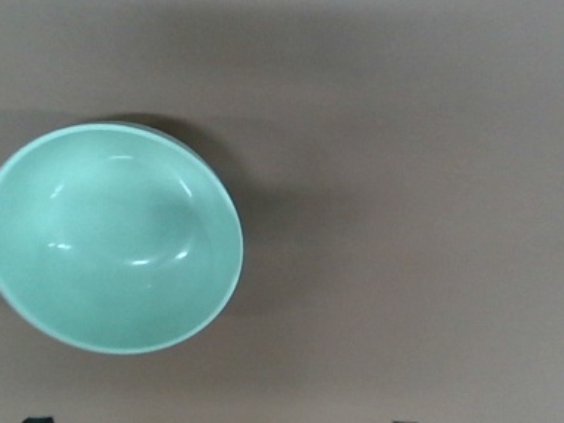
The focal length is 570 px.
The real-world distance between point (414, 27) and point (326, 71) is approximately 0.054 m.
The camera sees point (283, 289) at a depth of 0.380 m.
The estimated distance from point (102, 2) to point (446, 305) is 0.289 m.
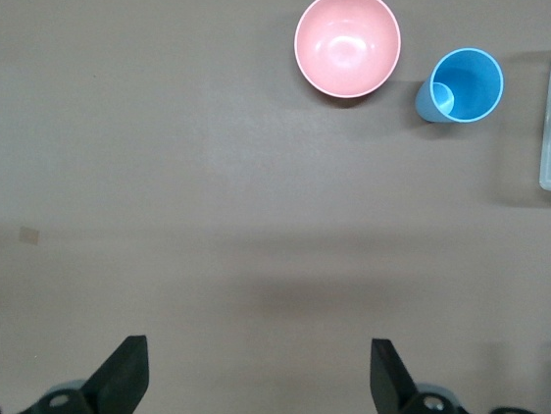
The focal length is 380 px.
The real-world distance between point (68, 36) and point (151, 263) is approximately 0.355 m.
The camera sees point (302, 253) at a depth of 0.567 m.
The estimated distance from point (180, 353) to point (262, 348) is 0.128 m.
